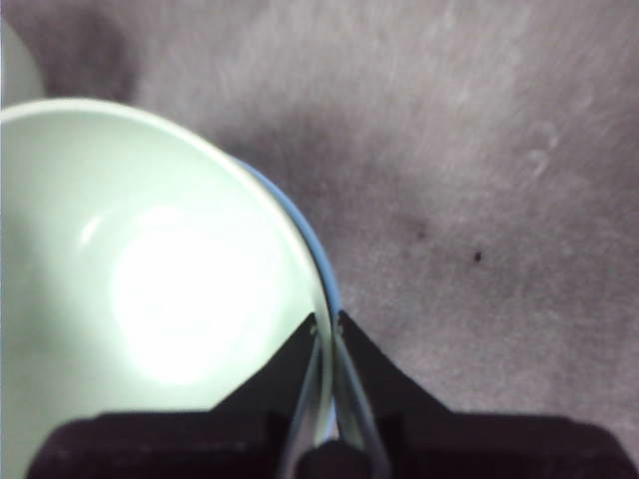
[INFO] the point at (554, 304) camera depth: 177 millimeters
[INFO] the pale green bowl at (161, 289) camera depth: 166 millimeters
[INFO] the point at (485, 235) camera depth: 185 millimeters
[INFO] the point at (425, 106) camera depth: 199 millimeters
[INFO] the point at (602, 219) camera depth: 177 millimeters
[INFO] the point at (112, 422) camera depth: 56 millimeters
